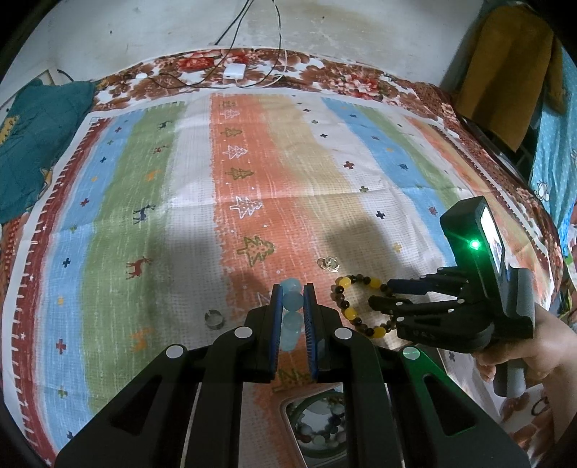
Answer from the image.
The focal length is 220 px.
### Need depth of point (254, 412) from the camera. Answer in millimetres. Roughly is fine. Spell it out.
one hundred forty-nine millimetres

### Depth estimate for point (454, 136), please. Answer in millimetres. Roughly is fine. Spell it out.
seven hundred thirty-one millimetres

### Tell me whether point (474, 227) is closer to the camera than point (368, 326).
yes

